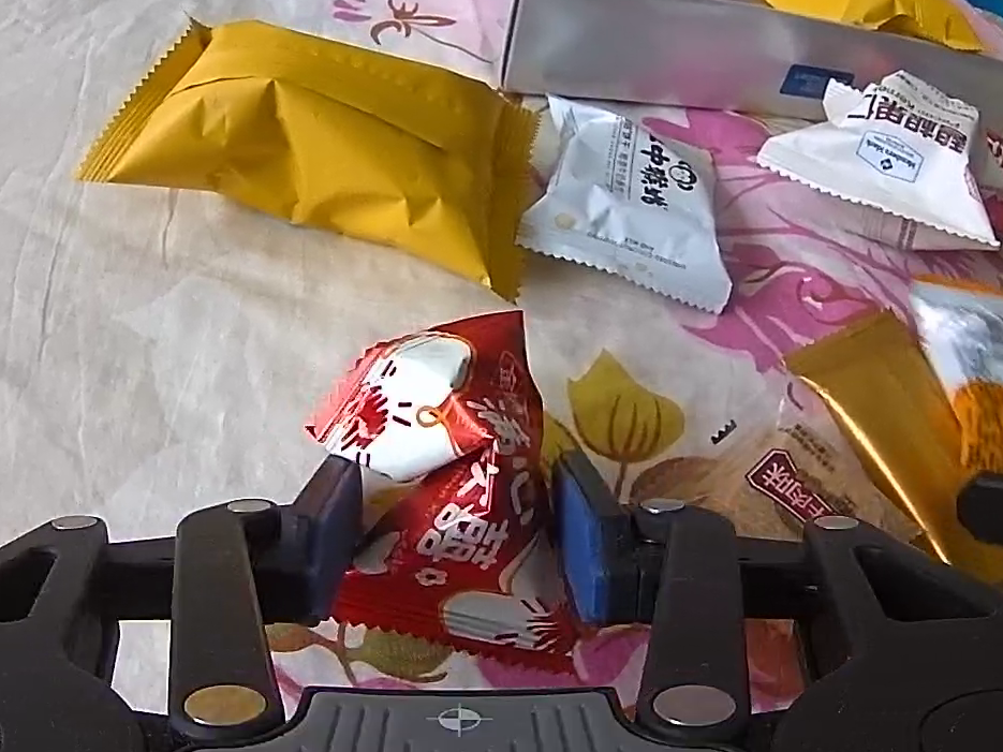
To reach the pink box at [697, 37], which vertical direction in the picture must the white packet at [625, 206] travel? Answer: Up
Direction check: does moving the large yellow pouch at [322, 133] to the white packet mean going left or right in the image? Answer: Right
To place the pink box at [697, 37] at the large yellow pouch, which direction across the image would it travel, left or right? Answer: Left
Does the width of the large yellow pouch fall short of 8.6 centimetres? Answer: Yes
